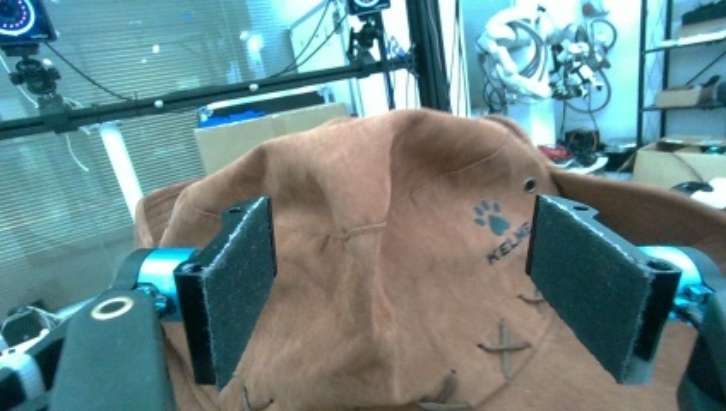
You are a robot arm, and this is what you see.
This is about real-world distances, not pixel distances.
The segment joining the point at [413, 53] and the point at [576, 17] has a length of 2.44 meters.
The straight-line distance between the point at [593, 57] and the point at [493, 59] is 0.78 meters.
The scene depth at the point at [672, 124] is 2.65 meters.
In this image, the depth of the point at [493, 59] is roughly 2.58 meters.
